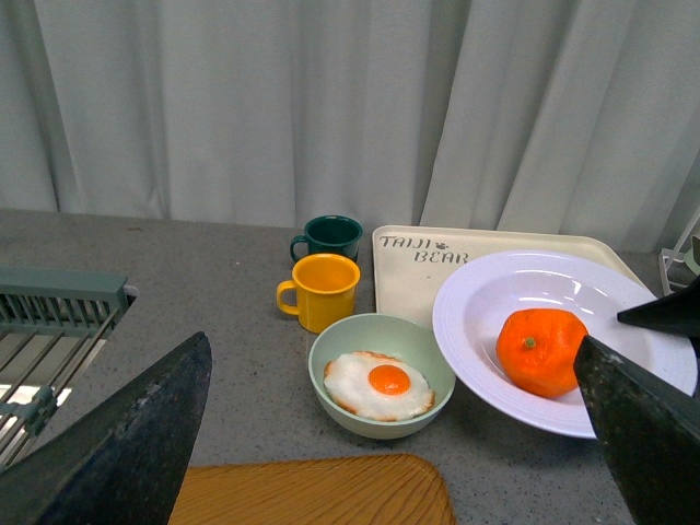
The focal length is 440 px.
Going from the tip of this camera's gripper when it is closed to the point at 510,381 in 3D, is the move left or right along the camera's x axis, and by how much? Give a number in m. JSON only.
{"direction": "right", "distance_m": 0.136}

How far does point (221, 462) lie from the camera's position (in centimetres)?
37.1

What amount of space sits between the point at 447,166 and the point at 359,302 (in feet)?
0.820

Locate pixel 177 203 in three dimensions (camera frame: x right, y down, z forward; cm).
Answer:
(-28.2, -10.7, 71.6)

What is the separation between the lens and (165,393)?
78mm

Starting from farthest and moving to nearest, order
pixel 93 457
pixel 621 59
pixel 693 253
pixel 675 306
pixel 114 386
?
pixel 693 253
pixel 621 59
pixel 114 386
pixel 675 306
pixel 93 457

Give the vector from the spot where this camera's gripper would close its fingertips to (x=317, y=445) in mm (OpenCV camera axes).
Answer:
(-39, 139, 287)

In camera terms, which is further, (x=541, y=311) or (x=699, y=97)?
(x=699, y=97)

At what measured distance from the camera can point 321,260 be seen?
525 mm

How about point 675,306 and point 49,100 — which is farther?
point 49,100

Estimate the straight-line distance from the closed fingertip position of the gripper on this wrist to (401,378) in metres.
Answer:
0.340

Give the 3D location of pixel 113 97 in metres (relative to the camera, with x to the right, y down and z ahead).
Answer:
(-0.336, -0.244, 0.615)

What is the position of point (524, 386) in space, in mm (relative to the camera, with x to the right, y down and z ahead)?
(154, 103, 382)

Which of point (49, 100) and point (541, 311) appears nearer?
point (541, 311)

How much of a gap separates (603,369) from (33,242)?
0.786m

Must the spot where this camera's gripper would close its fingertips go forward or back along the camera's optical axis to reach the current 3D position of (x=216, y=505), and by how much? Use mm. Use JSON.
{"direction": "forward", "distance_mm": 227}

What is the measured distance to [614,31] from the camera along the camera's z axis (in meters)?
0.537

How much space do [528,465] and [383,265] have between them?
1.094 feet

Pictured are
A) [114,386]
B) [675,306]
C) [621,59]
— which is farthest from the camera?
[621,59]

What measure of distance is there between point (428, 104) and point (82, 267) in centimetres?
54.0

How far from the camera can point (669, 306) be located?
0.387 meters

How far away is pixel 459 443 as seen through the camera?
1.313ft

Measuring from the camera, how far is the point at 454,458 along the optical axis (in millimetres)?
386

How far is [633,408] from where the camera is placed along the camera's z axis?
0.081 meters

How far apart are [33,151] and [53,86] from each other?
0.114 m

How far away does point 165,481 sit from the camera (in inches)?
3.17

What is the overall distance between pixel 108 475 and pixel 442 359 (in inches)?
15.17
